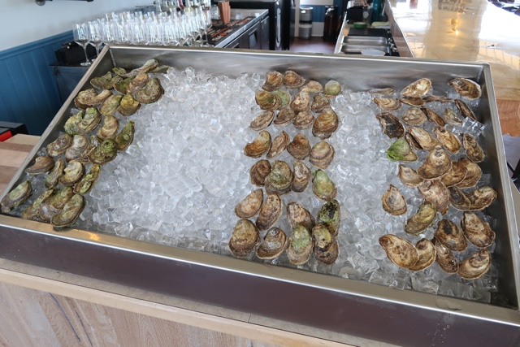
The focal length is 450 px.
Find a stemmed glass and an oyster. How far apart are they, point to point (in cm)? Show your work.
Stemmed glass: at (82, 41), depth ~ 210.7 cm
Oyster: at (270, 211), depth ~ 95.2 cm
Difference in the image plane ~ 111.1 cm
Depth difference = 210.7 - 95.2 = 115.5 cm
Straight-line distance = sqrt(difference in the image plane**2 + depth difference**2) = sqrt(111.1**2 + 115.5**2) = 160.3 cm
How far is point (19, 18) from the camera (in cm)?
208.6
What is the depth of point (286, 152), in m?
1.032
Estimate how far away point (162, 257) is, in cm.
92.0
